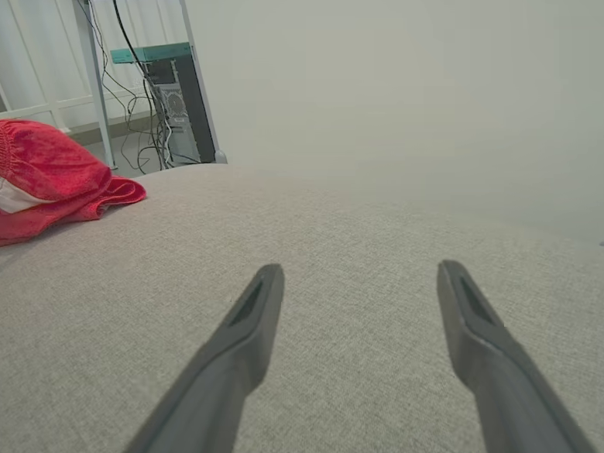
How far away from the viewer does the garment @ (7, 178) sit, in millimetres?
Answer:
The depth is 338 mm.
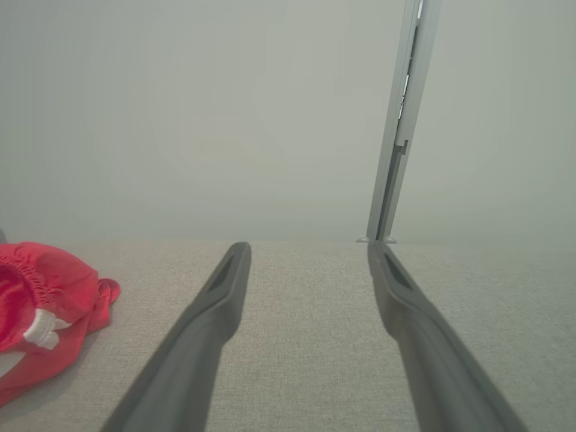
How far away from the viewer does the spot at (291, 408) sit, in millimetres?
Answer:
The depth is 207 mm.
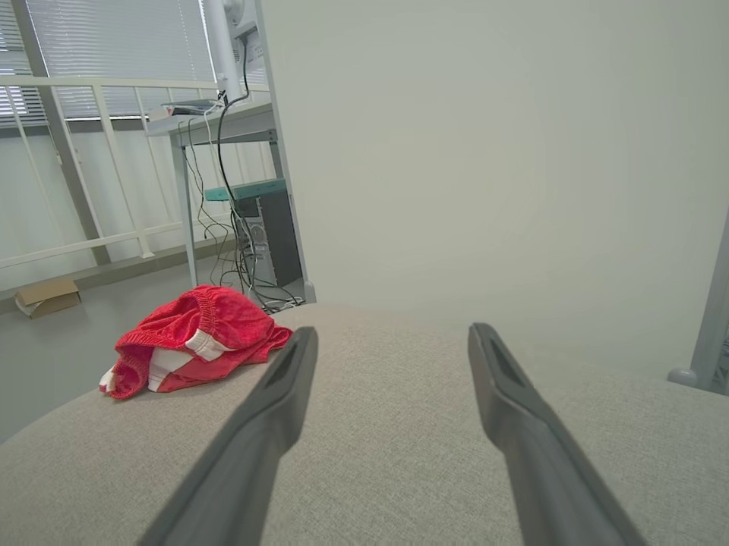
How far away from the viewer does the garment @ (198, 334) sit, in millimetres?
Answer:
The depth is 379 mm.
